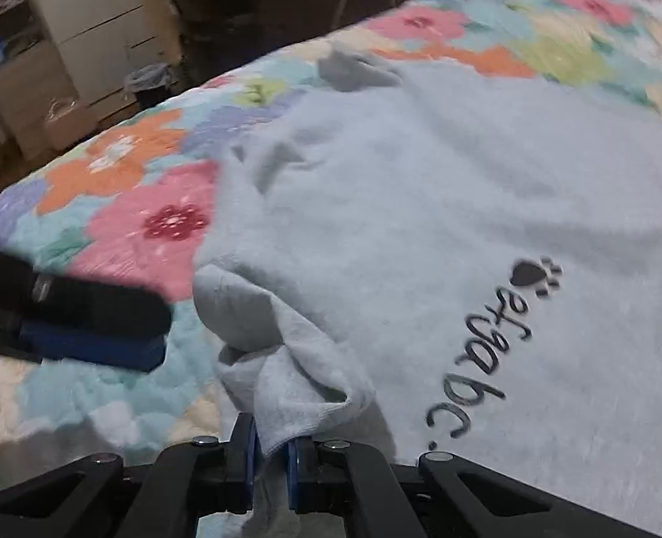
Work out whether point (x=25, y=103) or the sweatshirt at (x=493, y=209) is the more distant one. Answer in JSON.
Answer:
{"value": "point (x=25, y=103)"}
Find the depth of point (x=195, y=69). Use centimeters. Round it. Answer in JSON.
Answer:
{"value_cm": 189}
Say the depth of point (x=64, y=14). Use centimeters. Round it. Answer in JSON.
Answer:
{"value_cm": 211}
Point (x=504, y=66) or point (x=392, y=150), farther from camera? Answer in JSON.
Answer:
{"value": "point (x=504, y=66)"}
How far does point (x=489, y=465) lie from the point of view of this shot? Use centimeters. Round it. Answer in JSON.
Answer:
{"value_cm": 16}
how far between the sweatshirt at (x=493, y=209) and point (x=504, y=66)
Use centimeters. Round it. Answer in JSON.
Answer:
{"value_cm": 28}
